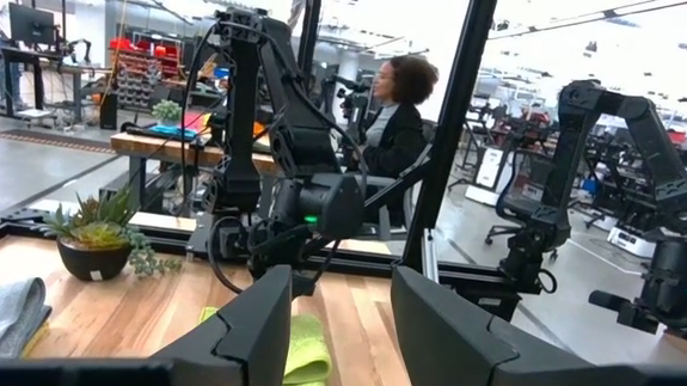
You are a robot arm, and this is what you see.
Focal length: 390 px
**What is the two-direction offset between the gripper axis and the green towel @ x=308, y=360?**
It's 1.6 cm left and 24.9 cm down in the gripper's frame.

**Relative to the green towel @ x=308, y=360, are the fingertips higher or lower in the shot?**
In the shot, the fingertips appear higher than the green towel @ x=308, y=360.

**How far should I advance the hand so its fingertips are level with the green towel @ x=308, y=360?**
Approx. 26.5 cm.

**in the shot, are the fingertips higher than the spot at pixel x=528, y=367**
Yes.

